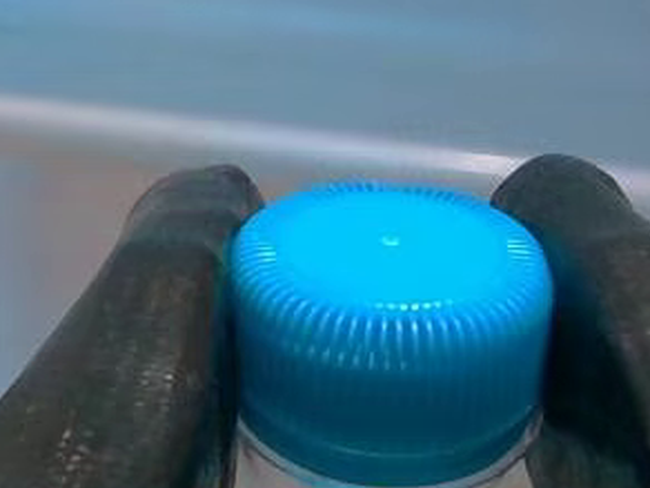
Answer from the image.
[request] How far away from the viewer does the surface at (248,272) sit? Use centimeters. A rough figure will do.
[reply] The depth of the surface at (248,272) is 8 cm.
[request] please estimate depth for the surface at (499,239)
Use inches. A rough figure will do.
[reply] In this image, the depth of the surface at (499,239) is roughly 3 in.
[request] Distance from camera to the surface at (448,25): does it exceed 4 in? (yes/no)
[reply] Yes
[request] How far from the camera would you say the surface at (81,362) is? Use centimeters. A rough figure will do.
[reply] The surface at (81,362) is at a depth of 6 cm.
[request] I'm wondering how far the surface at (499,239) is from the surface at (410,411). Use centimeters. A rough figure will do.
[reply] The direct distance between the surface at (410,411) and the surface at (499,239) works out to 2 cm.
